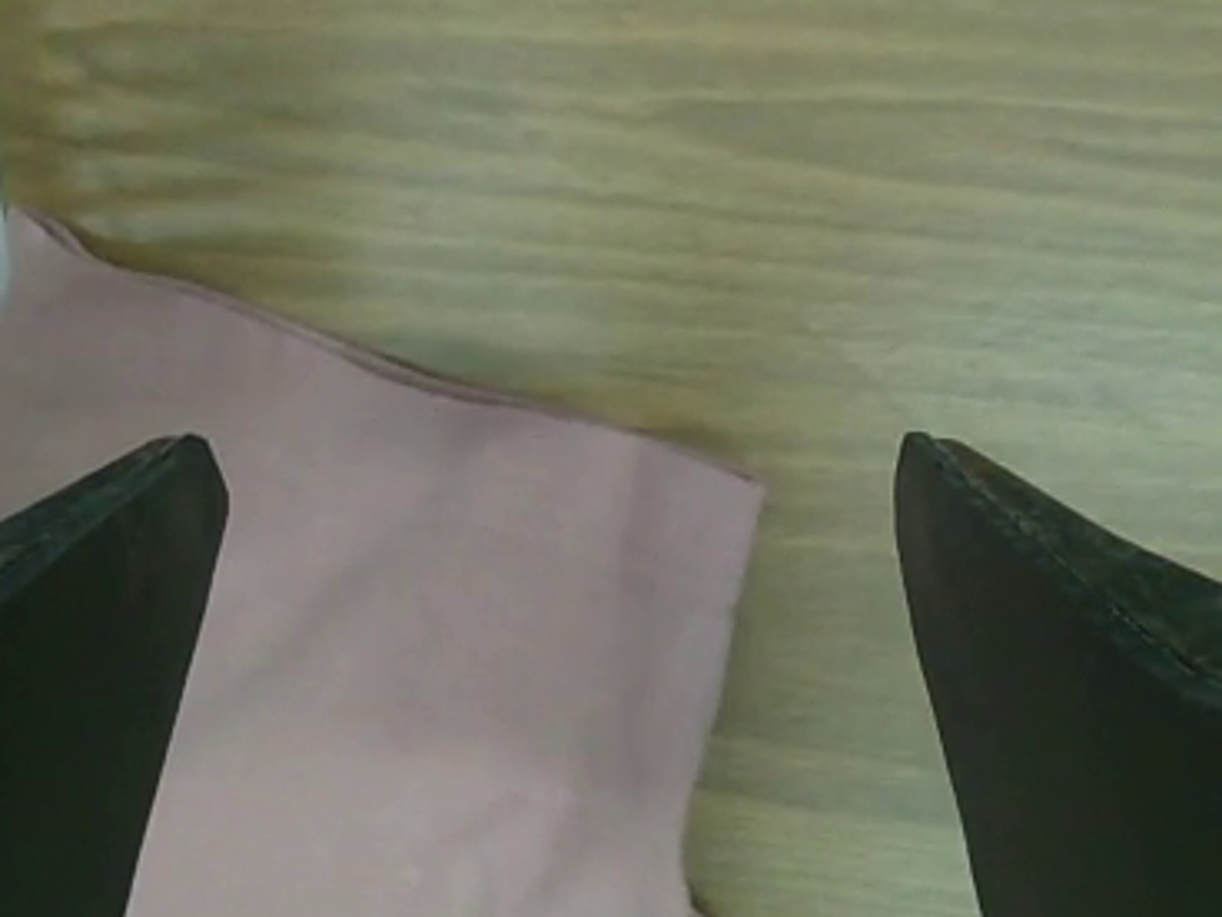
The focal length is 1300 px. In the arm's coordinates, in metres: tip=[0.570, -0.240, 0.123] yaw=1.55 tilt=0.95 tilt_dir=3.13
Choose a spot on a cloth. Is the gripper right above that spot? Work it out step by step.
Cloth: pixel (410, 892)
Spot straight below the gripper: (579, 438)
Gap right in the picture ≈ -0.032 m
Gap up in the picture ≈ -0.085 m
Picture right, in the arm's axes = (cos(yaw), sin(yaw)) = (cos(1.55), sin(1.55)) = (0.021, 1.000)
Picture up, in the arm's axes = (-sin(yaw), cos(yaw)) = (-1.000, 0.021)
Move = gap right · picture right + gap up · picture up = -0.032 · (0.021, 1.000) + (-0.085) · (-1.000, 0.021) = (0.084, -0.034) m
New position = tip + move = (0.570, -0.240) + (0.084, -0.034) = (0.654, -0.274) m
Length of the move = √(0.084² + (-0.034)²) = 0.091 m
Lined up (within 0.02 m)? 0.091 ≥ 0.02, so no
